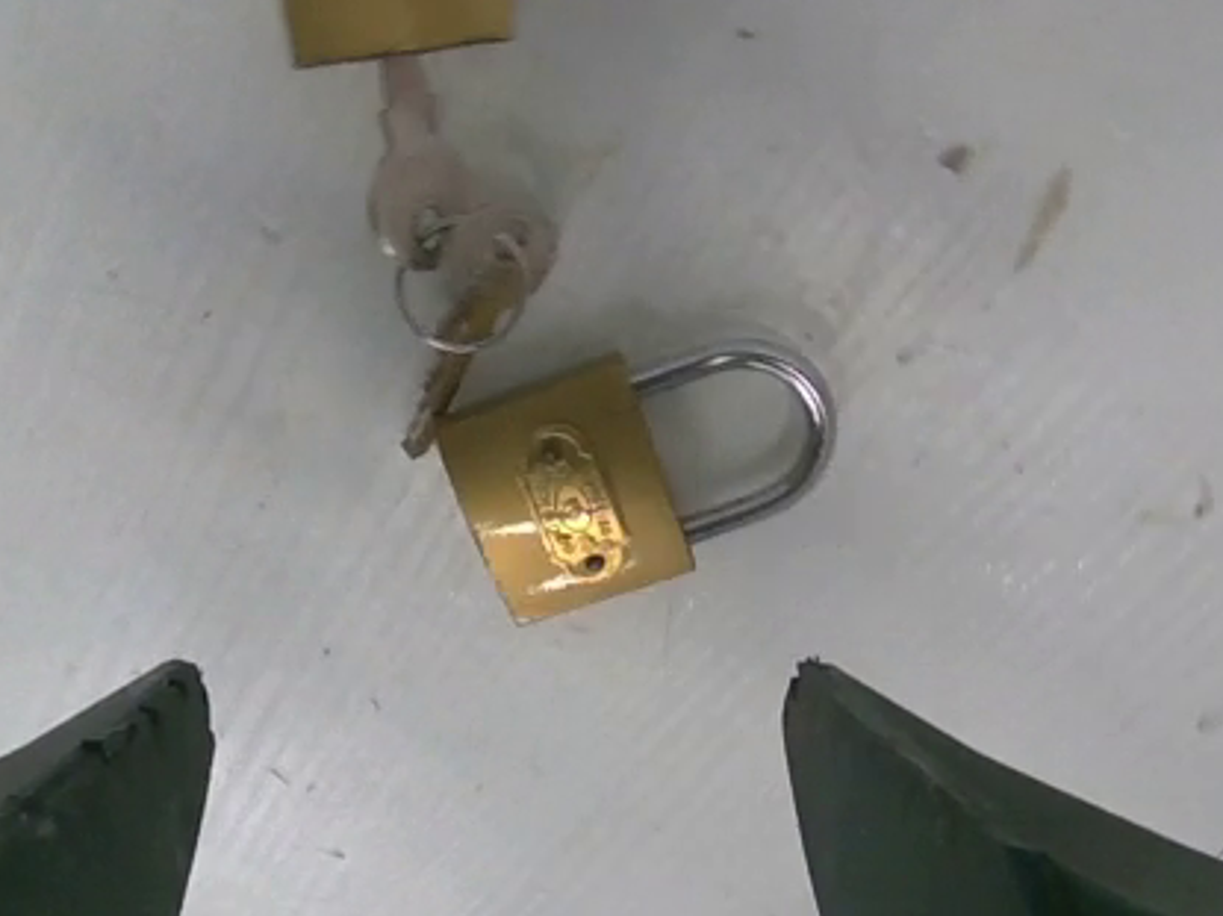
Query: how long is the small brass padlock at (555,472)
Use inches. Reply in plain English.
Result: The object referred to as the small brass padlock at (555,472) is roughly 2.4 inches long.
Query: Would a 0.93 inches slot accommodate the small brass padlock at (555,472) widthwise?
Result: nope
Query: what depth is the small brass padlock at (555,472) at
Use inches. Reply in plain English.
Result: The distance between the camera and the small brass padlock at (555,472) comes out to 6.8 inches.
